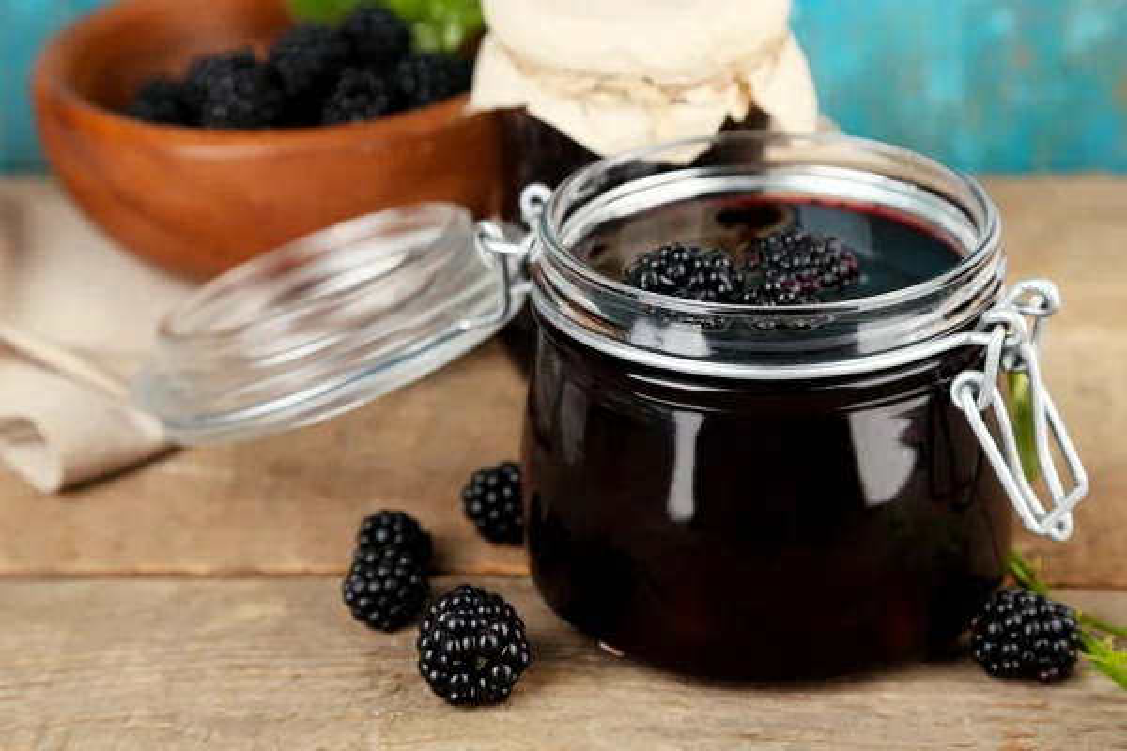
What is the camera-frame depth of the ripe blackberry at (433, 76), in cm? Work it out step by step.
Opposite edges: (394, 80), (473, 67)
Physical span across the line of sight ≈ 2.0 cm
Apparent span = √((473 - 394)² + (80 - 67)²) = 80 px
Focal length ≈ 2620 px
Depth = focal length × physical span / apparent span = 2620 × 2.0 / 80 = 65.5 cm
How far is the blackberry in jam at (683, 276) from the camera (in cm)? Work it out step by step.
Opposite edges: (626, 271), (742, 288)
Physical span across the line of sight ≈ 2.3 cm
Apparent span = √((742 - 626)² + (288 - 271)²) = 117 px
Depth = focal length × physical span / apparent span = 2620 × 2.3 / 117 = 51.5 cm
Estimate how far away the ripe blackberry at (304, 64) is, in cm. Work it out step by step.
Opposite edges: (267, 59), (349, 59)
Physical span across the line of sight ≈ 2.1 cm
Apparent span = 349 - 267 = 82 px
Depth = focal length × physical span / apparent span = 2620 × 2.1 / 82 = 67.1 cm
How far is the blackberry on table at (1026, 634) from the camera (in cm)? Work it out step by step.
Opposite edges: (971, 634), (1080, 634)
Physical span across the line of sight ≈ 2.1 cm
Apparent span = 1080 - 971 = 109 px
Depth = focal length × physical span / apparent span = 2620 × 2.1 / 109 = 50.5 cm
